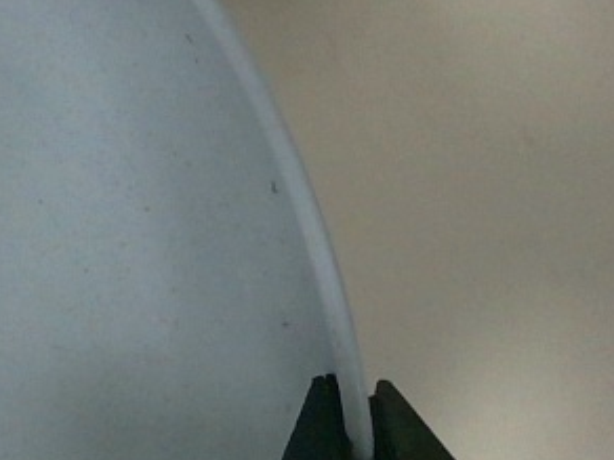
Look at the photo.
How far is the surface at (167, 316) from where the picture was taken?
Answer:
Estimated at 120 millimetres.
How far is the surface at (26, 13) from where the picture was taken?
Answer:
Estimated at 128 millimetres.
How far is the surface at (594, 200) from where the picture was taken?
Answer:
Estimated at 249 millimetres.
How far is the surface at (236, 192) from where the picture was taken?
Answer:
Estimated at 113 millimetres.
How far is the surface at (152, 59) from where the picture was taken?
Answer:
Estimated at 117 millimetres.
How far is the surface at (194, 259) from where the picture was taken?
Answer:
Estimated at 118 millimetres.
